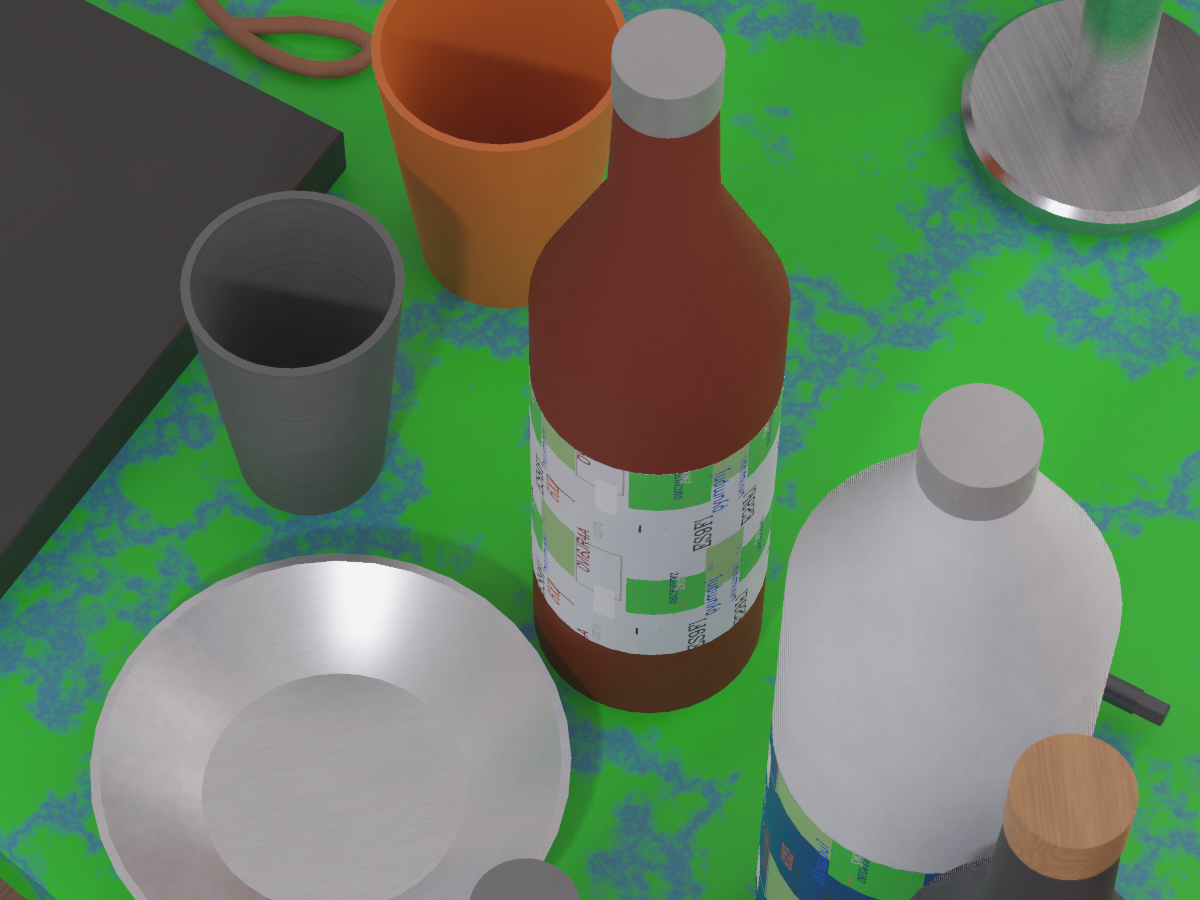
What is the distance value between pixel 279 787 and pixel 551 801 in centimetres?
9.1

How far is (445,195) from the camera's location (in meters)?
1.239

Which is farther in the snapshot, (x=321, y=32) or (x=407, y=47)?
(x=321, y=32)

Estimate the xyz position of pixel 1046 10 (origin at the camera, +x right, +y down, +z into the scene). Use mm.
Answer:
(162, -159, 1356)

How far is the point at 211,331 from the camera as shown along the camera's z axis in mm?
1215

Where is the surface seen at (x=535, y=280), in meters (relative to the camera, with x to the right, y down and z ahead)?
(-0.019, -0.049, 1.079)

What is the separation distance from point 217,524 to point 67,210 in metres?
0.128

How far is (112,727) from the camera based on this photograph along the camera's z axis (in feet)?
3.904

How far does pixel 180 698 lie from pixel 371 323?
0.454 feet

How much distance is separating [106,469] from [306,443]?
0.307 feet

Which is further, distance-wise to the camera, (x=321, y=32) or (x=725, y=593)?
(x=321, y=32)

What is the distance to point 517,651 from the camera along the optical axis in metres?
1.205

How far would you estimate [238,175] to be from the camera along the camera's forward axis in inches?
51.33

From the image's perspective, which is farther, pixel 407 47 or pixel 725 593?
pixel 407 47

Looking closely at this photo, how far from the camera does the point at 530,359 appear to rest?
1099 millimetres

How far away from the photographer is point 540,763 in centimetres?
118.9

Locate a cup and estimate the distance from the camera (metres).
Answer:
[495,99], 1.301 metres

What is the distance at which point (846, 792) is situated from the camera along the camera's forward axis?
0.998 meters
